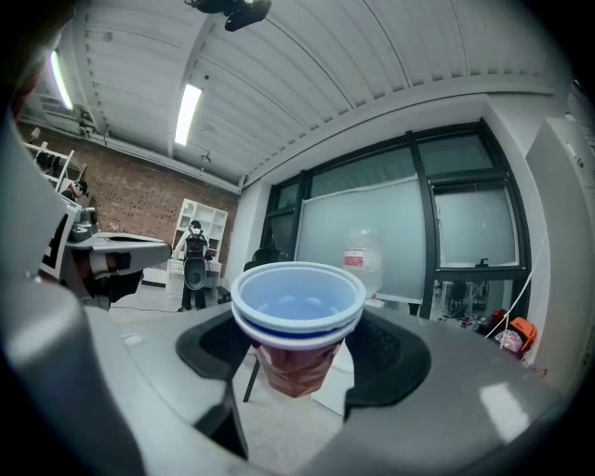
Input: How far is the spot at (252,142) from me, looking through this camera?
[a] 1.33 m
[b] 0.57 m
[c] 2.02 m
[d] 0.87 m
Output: c
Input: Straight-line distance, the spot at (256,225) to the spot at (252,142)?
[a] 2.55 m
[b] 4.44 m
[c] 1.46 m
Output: c
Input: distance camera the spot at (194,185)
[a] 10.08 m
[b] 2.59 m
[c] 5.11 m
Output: b
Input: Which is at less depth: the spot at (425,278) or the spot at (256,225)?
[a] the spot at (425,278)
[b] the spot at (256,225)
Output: a
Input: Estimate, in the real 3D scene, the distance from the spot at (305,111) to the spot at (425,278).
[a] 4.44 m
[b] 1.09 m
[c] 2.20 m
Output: c
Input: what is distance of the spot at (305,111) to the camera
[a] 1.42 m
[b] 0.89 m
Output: a
